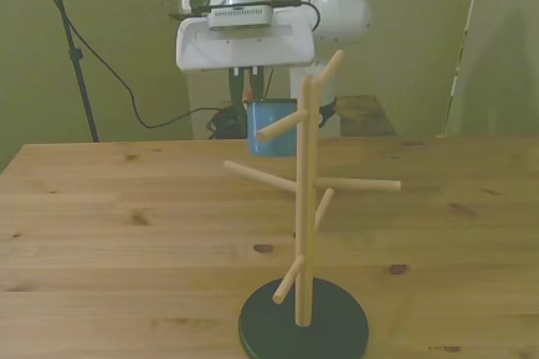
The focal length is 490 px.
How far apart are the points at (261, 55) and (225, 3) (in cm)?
8.6
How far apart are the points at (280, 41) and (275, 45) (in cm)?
0.9
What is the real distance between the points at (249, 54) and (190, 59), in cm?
8.4
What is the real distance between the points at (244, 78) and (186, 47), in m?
0.093
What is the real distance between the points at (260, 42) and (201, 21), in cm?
8.9
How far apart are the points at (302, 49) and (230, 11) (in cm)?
11.4
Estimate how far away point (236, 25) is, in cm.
69.8
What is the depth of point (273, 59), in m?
0.690
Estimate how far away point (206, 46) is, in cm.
70.0
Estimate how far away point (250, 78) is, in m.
0.700
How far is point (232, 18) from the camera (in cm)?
68.5
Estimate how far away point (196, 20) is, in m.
0.696
